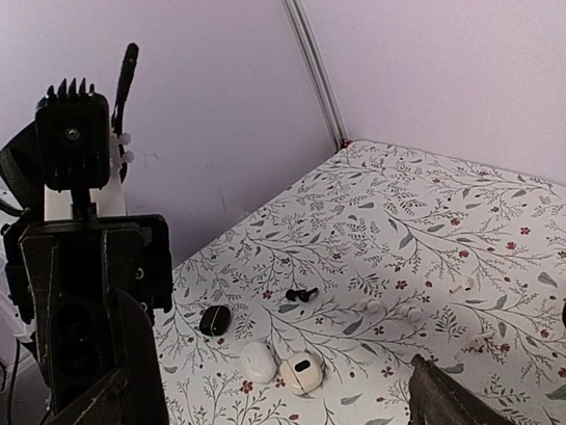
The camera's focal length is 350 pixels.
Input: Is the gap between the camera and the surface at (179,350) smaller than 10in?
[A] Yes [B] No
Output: B
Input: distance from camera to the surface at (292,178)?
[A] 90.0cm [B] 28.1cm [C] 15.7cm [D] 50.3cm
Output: A
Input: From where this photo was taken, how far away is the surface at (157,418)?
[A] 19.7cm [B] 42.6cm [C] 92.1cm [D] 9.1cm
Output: D
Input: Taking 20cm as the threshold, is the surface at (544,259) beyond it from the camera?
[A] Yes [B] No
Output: A
